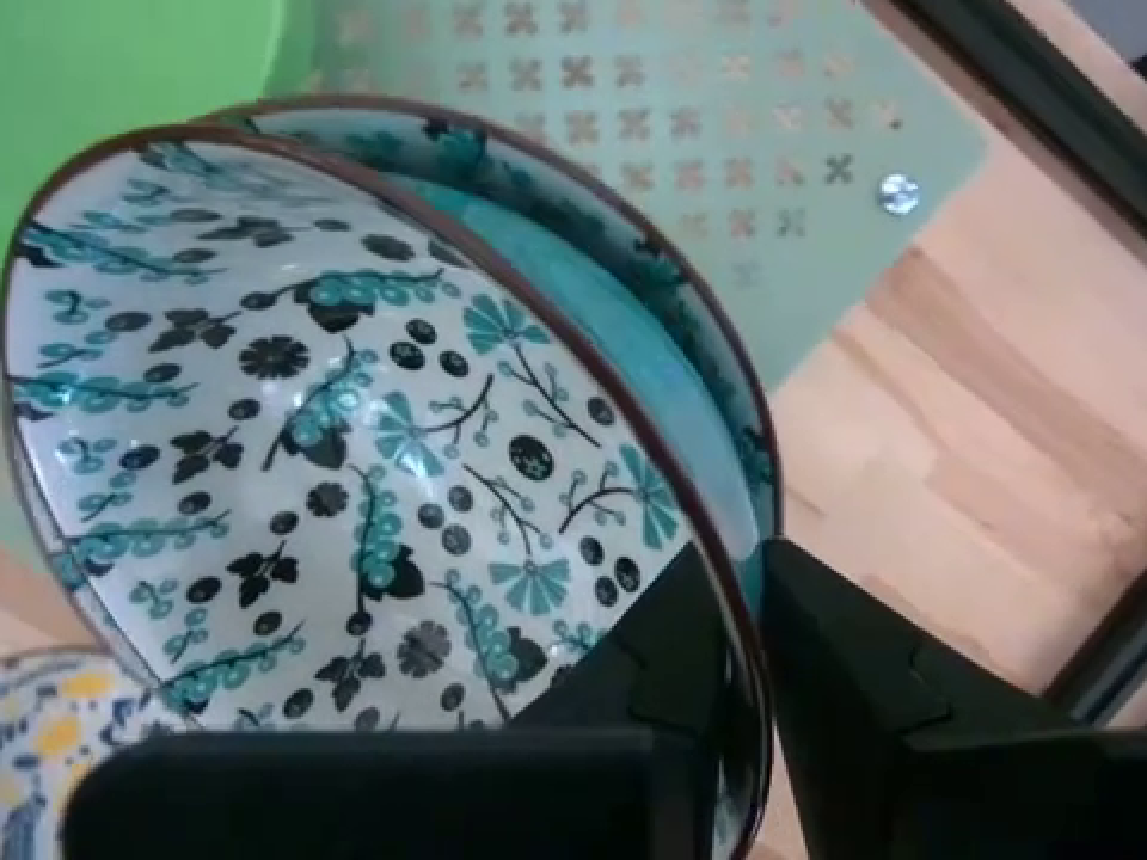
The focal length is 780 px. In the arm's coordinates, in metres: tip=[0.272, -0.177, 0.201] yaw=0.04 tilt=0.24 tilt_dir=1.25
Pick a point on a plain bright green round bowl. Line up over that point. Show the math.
Plain bright green round bowl: at (34, 75)
Going straight down, the gripper lands at: (650, 412)
Error right in the picture ~ -0.224 m
Error up in the picture ~ 0.125 m
Picture right, in the arm's axes = (cos(yaw), sin(yaw)) = (cos(0.04), sin(0.04)) = (0.999, 0.040)
Picture up, in the arm's axes = (-sin(yaw), cos(yaw)) = (-0.040, 0.999)
Move = error right * picture right + error up * picture up = -0.224 * (0.999, 0.040) + 0.125 * (-0.040, 0.999) = (-0.229, 0.116) m
New position = tip + move = (0.272, -0.177) + (-0.229, 0.116) = (0.043, -0.061) m
Distance to move = sqrt((-0.229)**2 + 0.116**2) = 0.257 m
Already lined up (within 0.02 m)? 0.257 >= 0.02, so no
